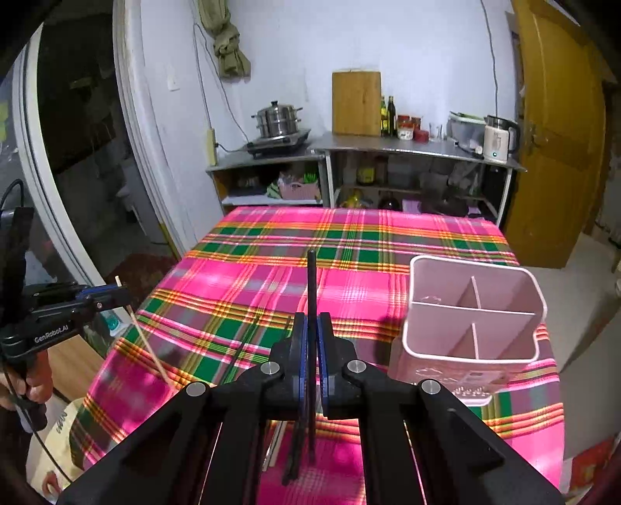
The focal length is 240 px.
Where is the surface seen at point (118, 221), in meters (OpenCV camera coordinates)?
(-2.766, -0.579, 2.620)

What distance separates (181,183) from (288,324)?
119.2cm

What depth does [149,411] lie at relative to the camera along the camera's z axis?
0.778 ft

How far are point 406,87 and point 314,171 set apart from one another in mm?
837

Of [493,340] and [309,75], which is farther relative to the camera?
[309,75]

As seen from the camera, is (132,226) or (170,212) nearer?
(170,212)

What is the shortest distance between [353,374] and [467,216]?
1.368m

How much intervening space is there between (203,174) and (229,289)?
3.828 feet

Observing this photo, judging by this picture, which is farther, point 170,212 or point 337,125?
point 337,125

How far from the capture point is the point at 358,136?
1310mm

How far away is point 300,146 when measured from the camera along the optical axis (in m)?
1.288

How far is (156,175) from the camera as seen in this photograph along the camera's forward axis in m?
1.043

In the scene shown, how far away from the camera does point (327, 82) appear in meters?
1.233

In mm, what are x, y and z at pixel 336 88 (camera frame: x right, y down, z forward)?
(174, -1102, 1230)

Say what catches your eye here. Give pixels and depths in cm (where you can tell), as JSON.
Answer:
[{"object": "empty pink plastic divided holder", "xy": [472, 326], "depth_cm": 18.8}, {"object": "thin black chopstick", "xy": [311, 310]}, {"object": "plaid tablecloth", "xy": [271, 280], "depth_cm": 42.9}]

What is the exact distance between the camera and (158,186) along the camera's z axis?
1.076m

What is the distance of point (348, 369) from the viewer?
0.254ft

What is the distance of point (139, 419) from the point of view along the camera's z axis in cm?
22.4
